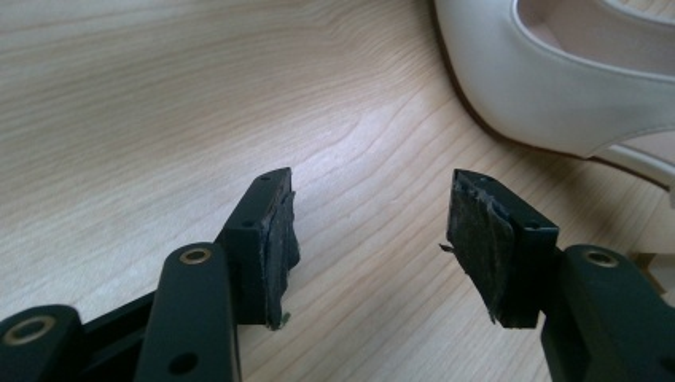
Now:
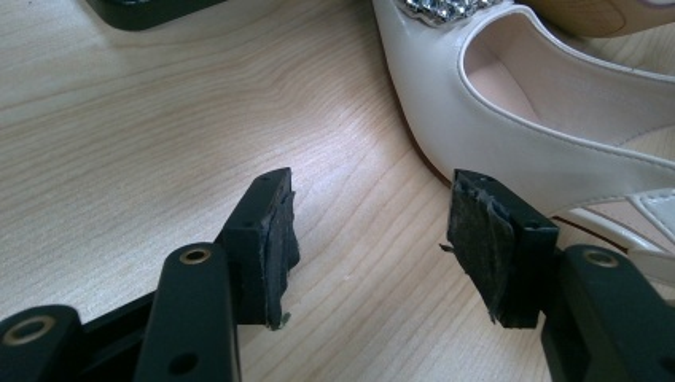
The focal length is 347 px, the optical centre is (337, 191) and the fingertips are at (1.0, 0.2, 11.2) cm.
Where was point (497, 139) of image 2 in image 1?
[546, 78]
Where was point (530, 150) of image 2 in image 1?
[580, 86]
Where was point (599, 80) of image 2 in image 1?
[648, 36]
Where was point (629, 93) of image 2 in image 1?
out of view
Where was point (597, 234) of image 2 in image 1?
[637, 172]
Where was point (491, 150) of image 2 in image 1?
[538, 90]
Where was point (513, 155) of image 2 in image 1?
[561, 93]
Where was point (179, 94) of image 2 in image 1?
[243, 24]
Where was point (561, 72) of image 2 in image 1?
[607, 29]
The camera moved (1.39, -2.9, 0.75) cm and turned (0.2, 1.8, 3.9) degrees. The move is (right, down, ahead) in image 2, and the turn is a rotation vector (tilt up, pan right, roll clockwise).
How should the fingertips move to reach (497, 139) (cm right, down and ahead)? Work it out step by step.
In image 1: (546, 78)
Lens distortion: small
With the camera's turn undone = (546, 78) rotated by (-0.2, -1.8, -3.9) degrees = (523, 68)
Disparity in y = 68 - 139 = -71 px
Pixels from centre = 68 - 191 = -123 px
Depth = (focal length * move down - pixels from centre * move ahead) / disparity = (347 * (-2.9) - (-123) * 0.75) / (-71) = (-1006.3 - (-92.25)) / (-71) = -914.05 / (-71) = 12.9 cm
Right of the camera = (x - centre x) * depth / focal length = (497 - 337) * 12.9 / 347 = 5.9 cm
Down from the camera = (y - centre y) * depth / focal length = (139 - 191) * 12.9 / 347 = -1.9 cm
Offset = (right, down, depth) - fingertips = (5.9, -1.9, 12.9) - (1.0, 0.2, 11.2) = (4.9, -2.1, 1.7) cm
Between the fingers? no
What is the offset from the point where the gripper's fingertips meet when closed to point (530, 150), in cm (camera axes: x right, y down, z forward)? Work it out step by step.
In image 1: (580, 86)
Lens distortion: small
With the camera's turn undone = (580, 86) rotated by (-0.2, -1.8, -3.9) degrees = (556, 74)
Disparity in y = 74 - 150 = -76 px
Pixels from centre = 74 - 191 = -117 px
Depth = (focal length * move down - pixels from centre * move ahead) / disparity = (347 * (-2.9) - (-117) * 0.75) / (-76) = (-1006.3 - (-87.75)) / (-76) = -918.55 / (-76) = 12.1 cm
Right of the camera = (x - centre x) * depth / focal length = (530 - 337) * 12.1 / 347 = 6.7 cm
Down from the camera = (y - centre y) * depth / focal length = (150 - 191) * 12.1 / 347 = -1.4 cm
Offset = (right, down, depth) - fingertips = (6.7, -1.4, 12.1) - (1.0, 0.2, 11.2) = (5.7, -1.6, 0.9) cm
Between the fingers? no
